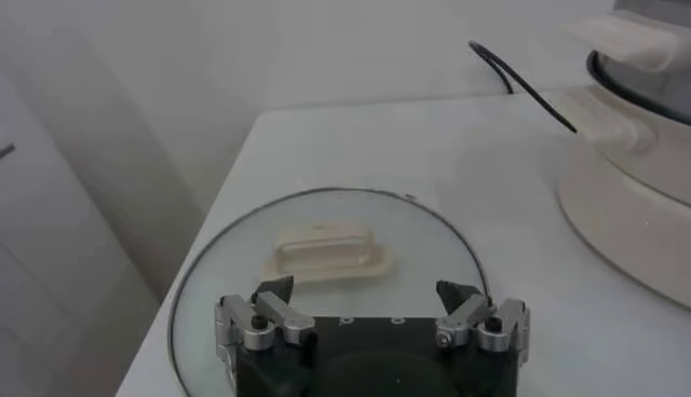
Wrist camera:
Which of the spot at pixel (534, 49) and the spot at pixel (585, 125) is at the front, depth-wise? Format: JSON Answer: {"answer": "spot at pixel (585, 125)"}
Which of the spot at pixel (324, 15) and the spot at pixel (601, 303) is at the front, depth-wise? Format: JSON Answer: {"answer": "spot at pixel (601, 303)"}
Which of the spot at pixel (333, 340) and the spot at pixel (559, 105) is at the front, depth-wise? Format: JSON Answer: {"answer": "spot at pixel (333, 340)"}
Let me check the distance from the spot at pixel (324, 15) to the spot at pixel (601, 303). [mm] Format: JSON Answer: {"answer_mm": 521}
Say the depth of the spot at pixel (52, 106). [mm] Format: JSON Answer: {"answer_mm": 631}
